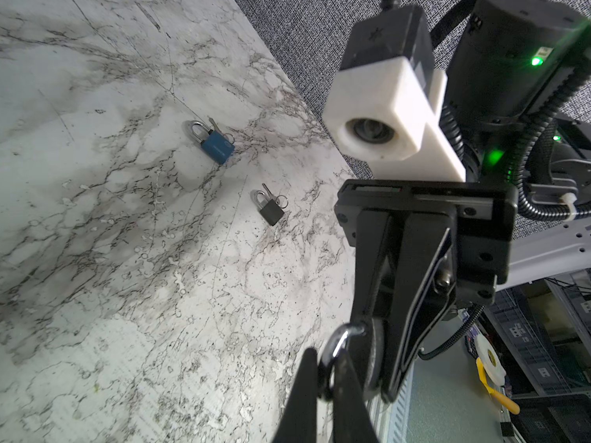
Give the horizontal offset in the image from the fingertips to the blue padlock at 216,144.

14.0 cm to the left.

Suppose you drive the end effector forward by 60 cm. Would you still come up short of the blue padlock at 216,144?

No.

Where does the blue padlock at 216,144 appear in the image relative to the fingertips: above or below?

Above.

